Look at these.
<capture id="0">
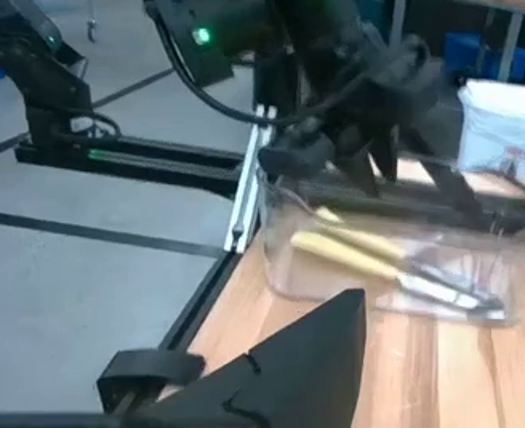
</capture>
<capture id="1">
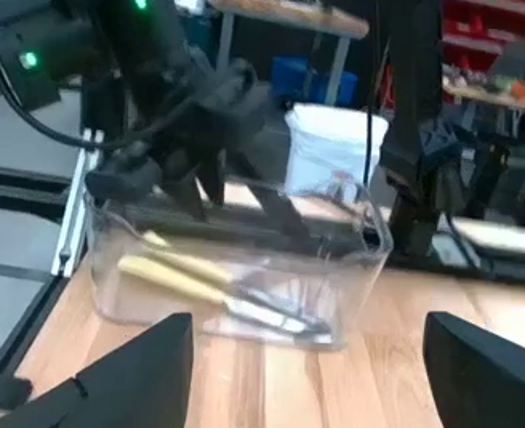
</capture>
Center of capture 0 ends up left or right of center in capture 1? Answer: Left
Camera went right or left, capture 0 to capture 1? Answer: Right
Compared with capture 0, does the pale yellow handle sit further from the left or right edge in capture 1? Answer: Right
